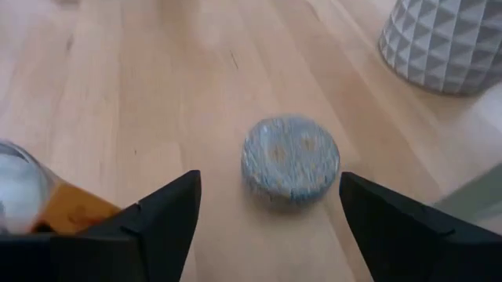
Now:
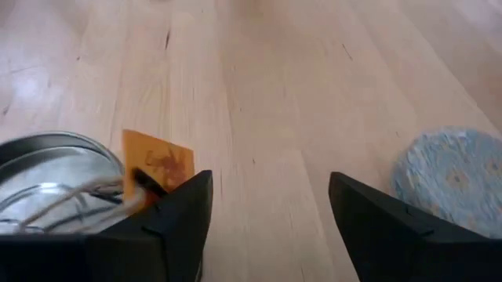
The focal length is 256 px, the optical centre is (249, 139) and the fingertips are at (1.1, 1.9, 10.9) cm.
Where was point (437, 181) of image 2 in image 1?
[261, 155]
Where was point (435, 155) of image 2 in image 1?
[265, 135]
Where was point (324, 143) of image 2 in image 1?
[200, 136]
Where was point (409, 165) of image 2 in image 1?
[244, 144]
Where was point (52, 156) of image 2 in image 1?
out of view
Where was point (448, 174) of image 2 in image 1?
[270, 149]
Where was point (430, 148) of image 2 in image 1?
[262, 130]
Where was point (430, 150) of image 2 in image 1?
[262, 131]
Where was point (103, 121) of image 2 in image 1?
out of view
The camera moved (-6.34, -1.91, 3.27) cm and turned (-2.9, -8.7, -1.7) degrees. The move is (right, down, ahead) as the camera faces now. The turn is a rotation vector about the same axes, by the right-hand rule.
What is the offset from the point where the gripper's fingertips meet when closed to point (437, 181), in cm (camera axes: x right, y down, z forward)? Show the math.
Match in image 1: (261, 155)
Lens distortion: small
Corrected for the turn = (261, 155) rotated by (2.9, 8.7, 1.7) degrees = (300, 143)
Disparity in x = 300 - 437 = -137 px
Pixels from centre = 300 - 249 = 51 px
Depth = (focal length * move right - pixels from centre * move ahead) / disparity = (256 * (-6.34) - 51 * 3.27) / (-137) = (-1623.04 - 166.77) / (-137) = -1789.81 / (-137) = 13.1 cm
Right of the camera ~ 9.8 cm
Down from the camera ~ 2.2 cm
Offset = (right, down, depth) - fingertips = (9.8, 2.2, 13.1) - (1.1, 1.9, 10.9) = (8.7, 0.3, 2.2) cm
Is that point where the fingertips would close? no
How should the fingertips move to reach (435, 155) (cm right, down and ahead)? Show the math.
Match in image 1: (265, 135)
Lens distortion: small
Corrected for the turn = (265, 135) rotated by (2.9, 8.7, 1.7) degrees = (305, 123)
Disparity in x = 305 - 435 = -130 px
Pixels from centre = 305 - 249 = 56 px
Depth = (focal length * move right - pixels from centre * move ahead) / disparity = (256 * (-6.34) - 56 * 3.27) / (-130) = (-1623.04 - 183.12) / (-130) = -1806.16 / (-130) = 13.9 cm
Right of the camera ~ 10.3 cm
Down from the camera ~ 0.9 cm
Offset = (right, down, depth) - fingertips = (10.3, 0.9, 13.9) - (1.1, 1.9, 10.9) = (9.2, -1.0, 3.0) cm
Is that point where the fingertips would close? no
